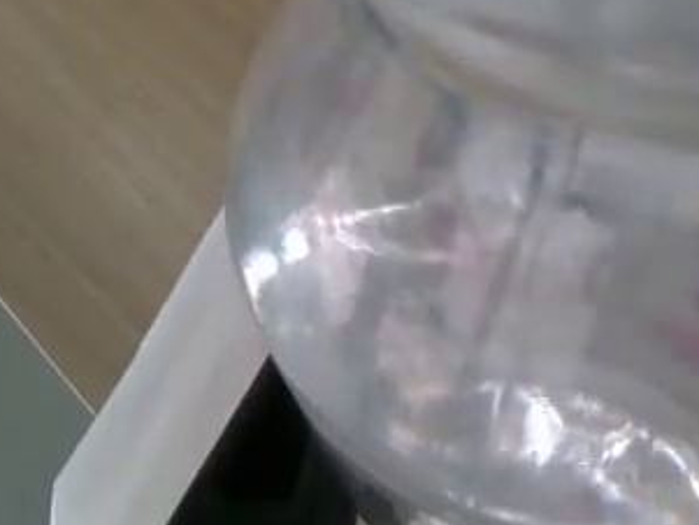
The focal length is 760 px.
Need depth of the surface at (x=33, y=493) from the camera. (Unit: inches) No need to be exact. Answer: The depth is 42 inches.
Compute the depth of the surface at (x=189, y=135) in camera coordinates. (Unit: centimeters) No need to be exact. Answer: Estimated at 38 centimeters.
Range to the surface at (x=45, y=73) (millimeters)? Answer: Approximately 419 millimeters.
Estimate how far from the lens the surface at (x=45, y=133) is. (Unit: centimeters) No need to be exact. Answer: Its depth is about 39 centimeters.
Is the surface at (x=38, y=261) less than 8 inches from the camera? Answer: No
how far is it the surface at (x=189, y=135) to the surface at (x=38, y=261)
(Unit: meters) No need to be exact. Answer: 0.09 meters or so.
